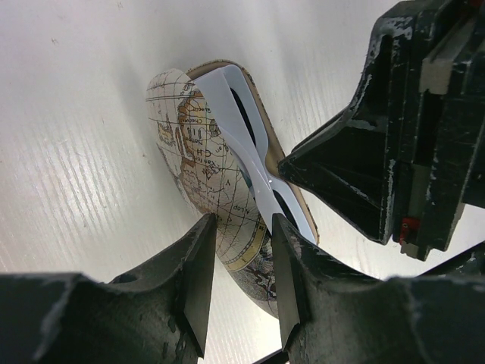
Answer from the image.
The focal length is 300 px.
Input: 3 cm forward along the gripper axis — would that still leave it short of the open map-printed case seen at (193, 152)? Answer yes or no.
Output: no
Input: In which lateral direction, left or right, does the open map-printed case seen at (193, 152) sit relative to the gripper?
Output: left
